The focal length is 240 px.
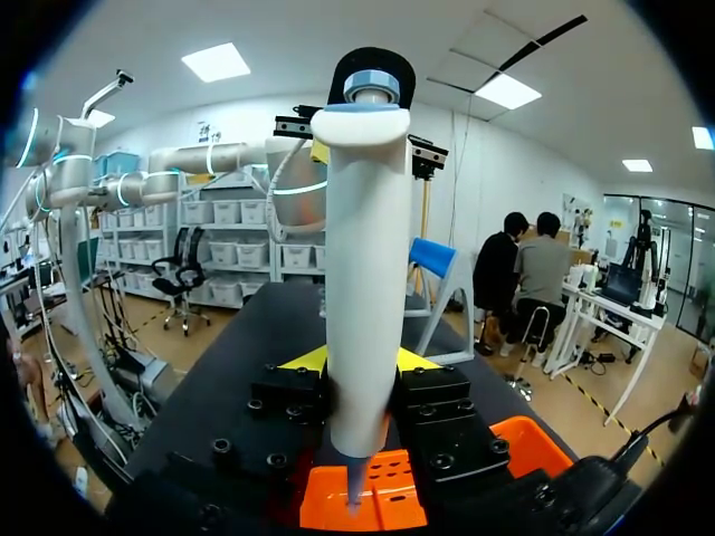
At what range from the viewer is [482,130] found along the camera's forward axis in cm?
262.6

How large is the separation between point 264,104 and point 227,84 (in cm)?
58.8

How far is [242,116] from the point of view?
7.458 ft

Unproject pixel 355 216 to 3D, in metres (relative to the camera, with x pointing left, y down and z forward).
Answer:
(0.002, -0.013, 0.067)

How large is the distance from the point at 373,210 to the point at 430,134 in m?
3.088

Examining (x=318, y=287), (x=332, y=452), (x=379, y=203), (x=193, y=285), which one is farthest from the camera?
(x=193, y=285)

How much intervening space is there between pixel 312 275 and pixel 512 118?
3294 mm

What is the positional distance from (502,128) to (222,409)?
397.5 cm

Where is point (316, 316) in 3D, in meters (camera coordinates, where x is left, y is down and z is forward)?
(0.147, 0.177, 0.736)

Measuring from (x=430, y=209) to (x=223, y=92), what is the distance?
3019mm

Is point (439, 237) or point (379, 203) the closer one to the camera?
point (379, 203)

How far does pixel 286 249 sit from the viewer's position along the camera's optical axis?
2147 millimetres

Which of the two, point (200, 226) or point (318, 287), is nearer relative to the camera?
point (318, 287)

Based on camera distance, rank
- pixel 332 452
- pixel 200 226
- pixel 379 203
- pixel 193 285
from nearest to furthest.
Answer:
pixel 379 203 < pixel 332 452 < pixel 193 285 < pixel 200 226

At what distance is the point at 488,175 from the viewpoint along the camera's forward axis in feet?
9.078

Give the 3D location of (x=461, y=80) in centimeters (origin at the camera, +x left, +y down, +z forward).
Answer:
(-104.9, -190.4, 177.6)

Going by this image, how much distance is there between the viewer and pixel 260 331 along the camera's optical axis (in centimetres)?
60.1

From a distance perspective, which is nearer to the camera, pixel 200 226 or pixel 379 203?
pixel 379 203

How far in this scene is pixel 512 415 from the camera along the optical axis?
29.7cm

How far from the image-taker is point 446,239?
2840 millimetres

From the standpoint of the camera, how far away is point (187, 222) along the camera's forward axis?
6.394 ft

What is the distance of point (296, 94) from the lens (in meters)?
2.296

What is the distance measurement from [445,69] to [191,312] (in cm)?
351.9
